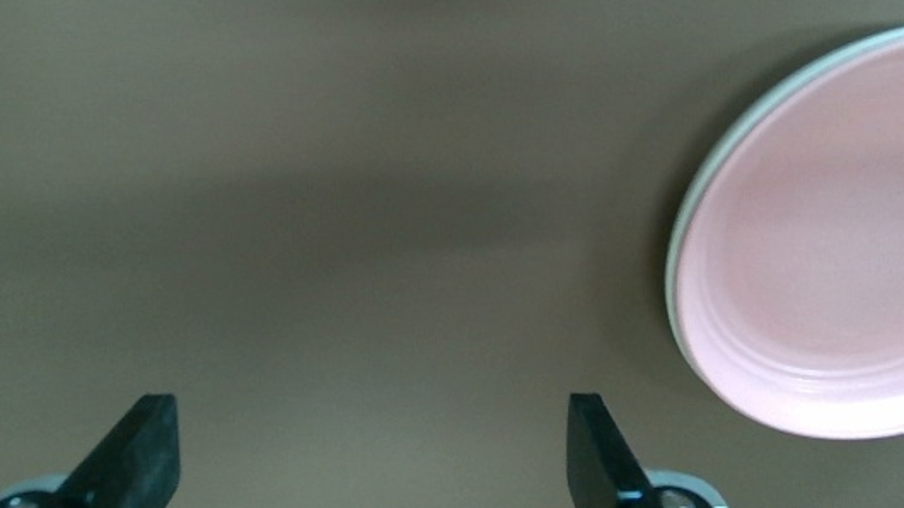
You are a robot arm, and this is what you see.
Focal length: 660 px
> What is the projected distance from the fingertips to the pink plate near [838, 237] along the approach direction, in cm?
14.0 cm from the fingertips.
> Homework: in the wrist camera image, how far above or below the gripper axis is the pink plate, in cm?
Nudge it 1.4 cm up.
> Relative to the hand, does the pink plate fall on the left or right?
Looks like right.
